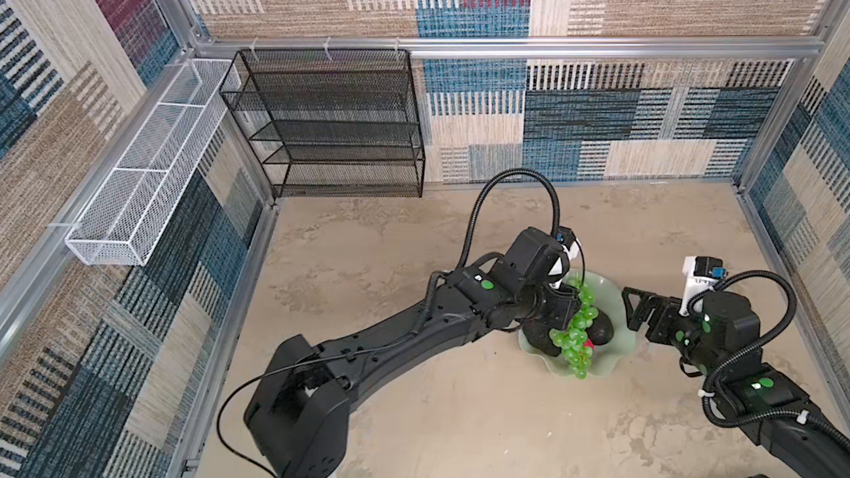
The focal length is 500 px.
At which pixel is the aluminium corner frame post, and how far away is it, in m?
(778, 130), 1.124 m
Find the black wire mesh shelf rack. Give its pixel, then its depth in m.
(321, 122), 1.123 m
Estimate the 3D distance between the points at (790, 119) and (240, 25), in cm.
114.7
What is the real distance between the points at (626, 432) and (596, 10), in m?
0.765
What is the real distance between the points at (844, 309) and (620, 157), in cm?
56.0
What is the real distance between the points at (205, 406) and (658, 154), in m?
1.123
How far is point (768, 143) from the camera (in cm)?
116.2
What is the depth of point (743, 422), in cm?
58.1
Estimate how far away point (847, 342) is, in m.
0.938
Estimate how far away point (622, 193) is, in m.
1.221
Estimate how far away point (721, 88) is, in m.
1.079
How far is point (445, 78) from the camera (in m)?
1.048
